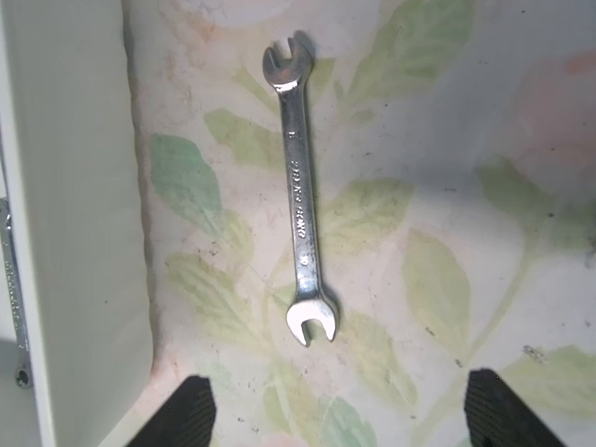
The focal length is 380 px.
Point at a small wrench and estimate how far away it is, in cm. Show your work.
Location: (285, 72)
Endpoints: (287, 59), (311, 319)
Size in pixels = √((311 - 287)² + (319 - 59)²) = 261 px
Real size ≈ 10.5 cm
Depth = focal length · real size / size in pixels = 380 · 10.5 / 261 = 15.3 cm
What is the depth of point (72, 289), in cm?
13.2
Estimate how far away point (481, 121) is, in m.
0.14
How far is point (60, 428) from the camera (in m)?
0.12
